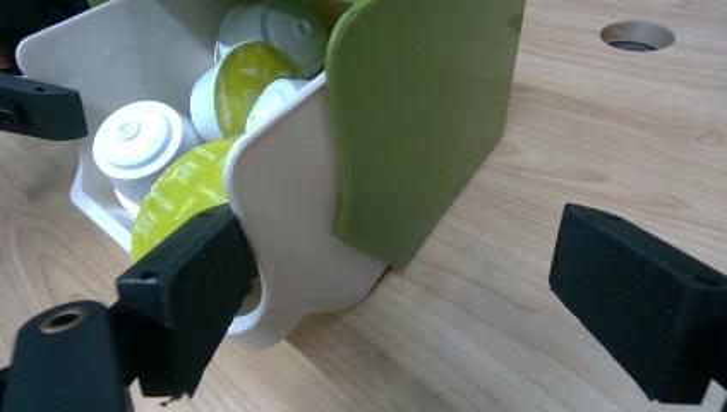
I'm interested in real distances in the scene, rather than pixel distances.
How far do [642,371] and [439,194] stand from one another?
121 millimetres

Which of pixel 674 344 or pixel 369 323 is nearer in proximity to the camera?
pixel 674 344

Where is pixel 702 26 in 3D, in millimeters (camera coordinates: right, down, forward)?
(259, -137, 284)

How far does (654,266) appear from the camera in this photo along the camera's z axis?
66 mm

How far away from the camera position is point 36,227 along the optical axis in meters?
0.25

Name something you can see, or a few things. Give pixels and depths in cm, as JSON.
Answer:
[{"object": "drawer wall", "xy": [292, 215], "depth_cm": 9.5}]

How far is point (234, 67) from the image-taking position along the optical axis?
0.16 meters

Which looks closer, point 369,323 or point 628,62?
point 369,323

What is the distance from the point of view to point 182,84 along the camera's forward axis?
19.3cm

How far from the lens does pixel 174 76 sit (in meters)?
0.19

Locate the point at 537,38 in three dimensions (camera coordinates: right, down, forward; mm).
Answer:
(145, -139, 307)

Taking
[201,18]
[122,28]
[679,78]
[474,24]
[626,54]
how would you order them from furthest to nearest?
[626,54]
[679,78]
[201,18]
[122,28]
[474,24]

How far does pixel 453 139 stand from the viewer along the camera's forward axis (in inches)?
6.72

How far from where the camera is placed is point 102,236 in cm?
23.4

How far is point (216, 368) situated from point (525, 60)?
0.967ft

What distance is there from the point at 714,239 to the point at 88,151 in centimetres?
29.4

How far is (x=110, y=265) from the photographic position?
217 millimetres

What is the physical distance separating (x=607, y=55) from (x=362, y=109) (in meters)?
0.27
